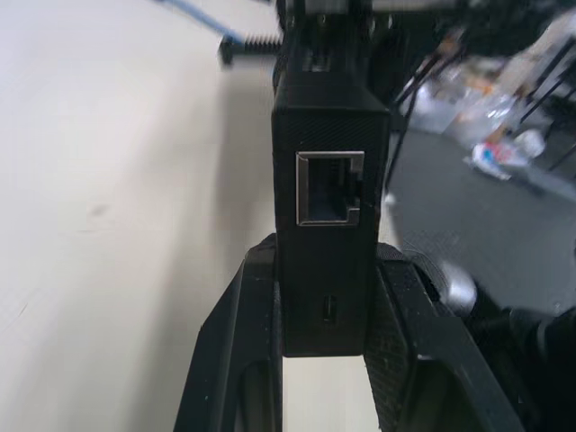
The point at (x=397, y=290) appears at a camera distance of 0.07 m.
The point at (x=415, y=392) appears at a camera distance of 0.06 m.
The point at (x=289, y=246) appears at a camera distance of 0.07 m.
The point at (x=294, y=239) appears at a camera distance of 0.07 m.
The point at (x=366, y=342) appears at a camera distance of 0.08 m.
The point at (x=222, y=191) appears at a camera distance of 0.25 m.
